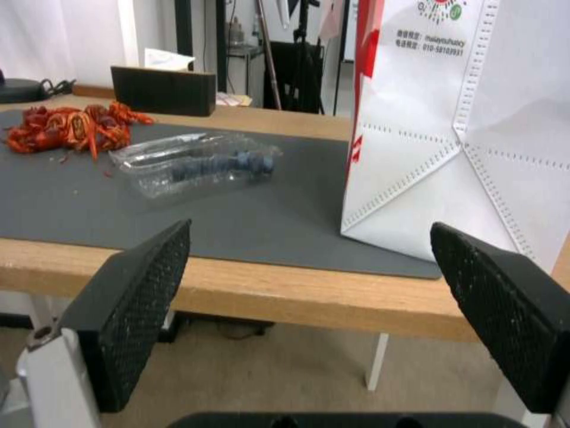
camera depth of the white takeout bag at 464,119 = 26.3 cm
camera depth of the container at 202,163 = 42.7 cm
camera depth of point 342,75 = 286.9 cm
